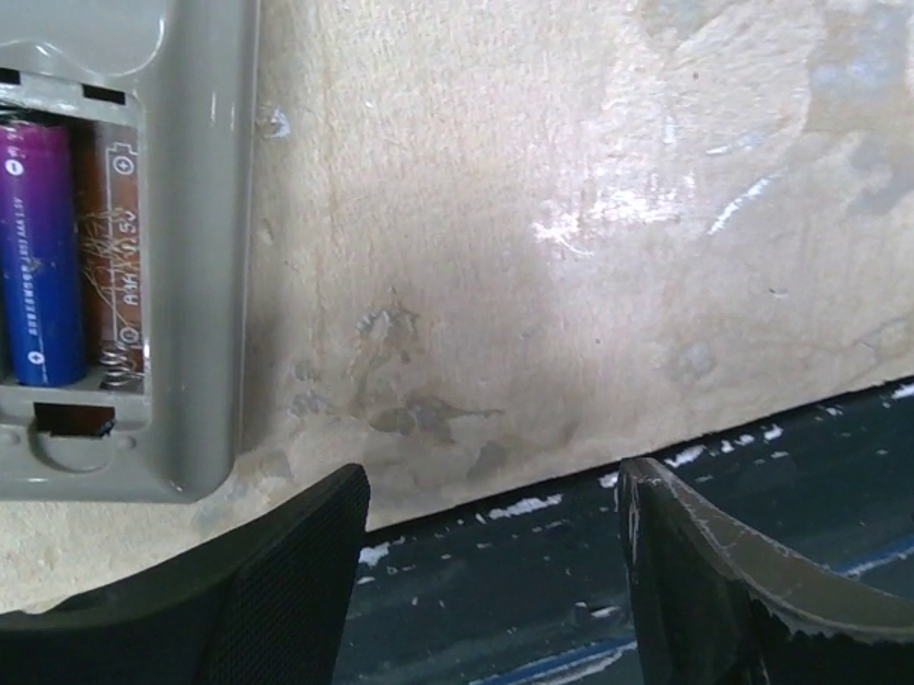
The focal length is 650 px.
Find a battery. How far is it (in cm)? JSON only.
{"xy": [26, 136], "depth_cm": 9.1}
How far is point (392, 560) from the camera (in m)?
0.165
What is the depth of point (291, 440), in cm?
14.6
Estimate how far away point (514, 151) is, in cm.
13.0
